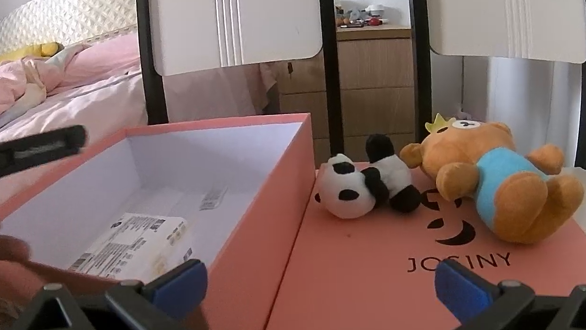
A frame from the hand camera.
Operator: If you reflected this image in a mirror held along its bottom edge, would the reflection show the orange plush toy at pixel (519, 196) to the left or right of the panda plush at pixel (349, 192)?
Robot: right
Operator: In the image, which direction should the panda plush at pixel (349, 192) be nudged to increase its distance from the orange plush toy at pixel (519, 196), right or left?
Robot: left
